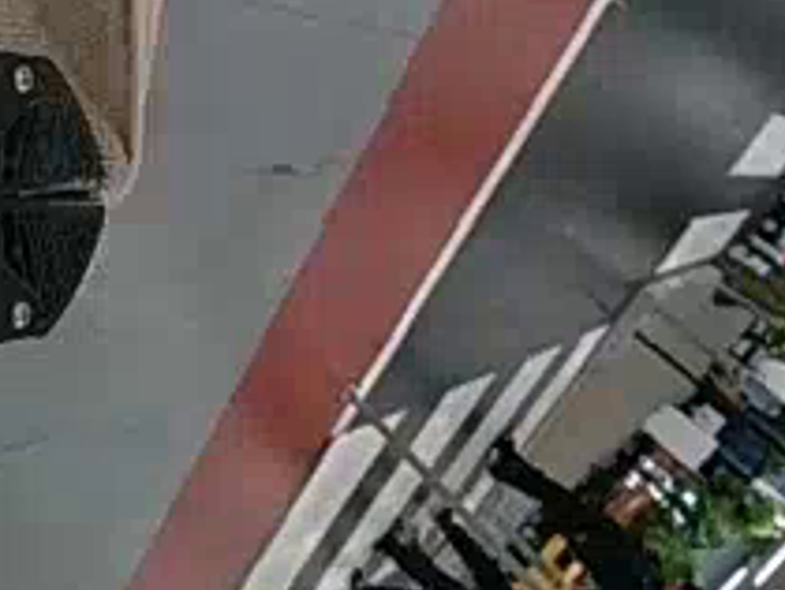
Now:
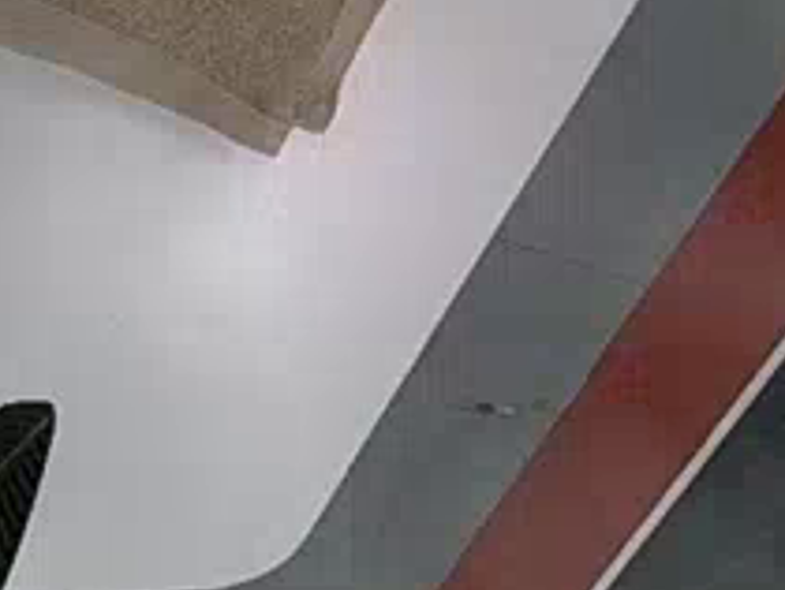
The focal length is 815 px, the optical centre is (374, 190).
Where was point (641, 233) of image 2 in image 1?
out of view
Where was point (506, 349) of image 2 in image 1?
[294, 111]
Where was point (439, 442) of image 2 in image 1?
[242, 205]
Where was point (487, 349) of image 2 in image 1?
[276, 113]
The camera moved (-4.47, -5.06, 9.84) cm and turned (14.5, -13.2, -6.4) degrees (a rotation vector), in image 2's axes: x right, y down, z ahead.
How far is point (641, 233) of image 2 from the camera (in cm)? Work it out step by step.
Match in image 1: out of view, so can't triangulate
Depth: about 190.7 cm
